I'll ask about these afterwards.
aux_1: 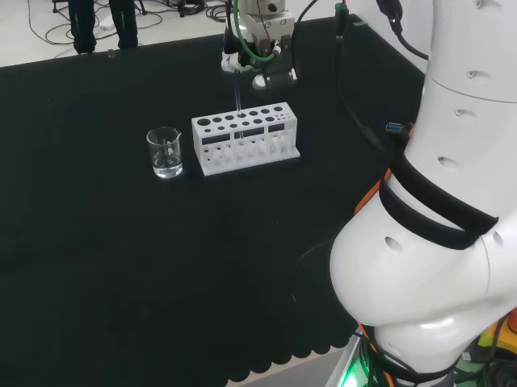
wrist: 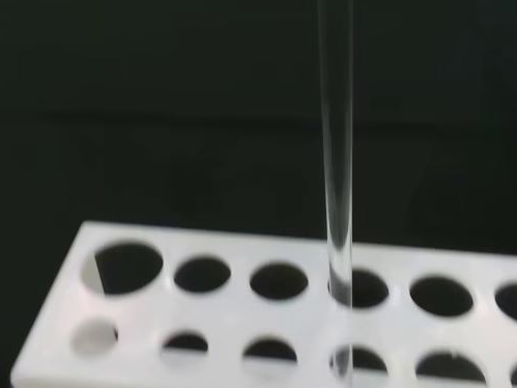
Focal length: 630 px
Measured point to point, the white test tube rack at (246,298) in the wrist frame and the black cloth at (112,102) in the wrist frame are 30.1 centimetres apart.
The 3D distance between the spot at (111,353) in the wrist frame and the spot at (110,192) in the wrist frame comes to 21.0 centimetres.
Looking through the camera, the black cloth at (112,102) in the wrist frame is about 48.4 centimetres away.
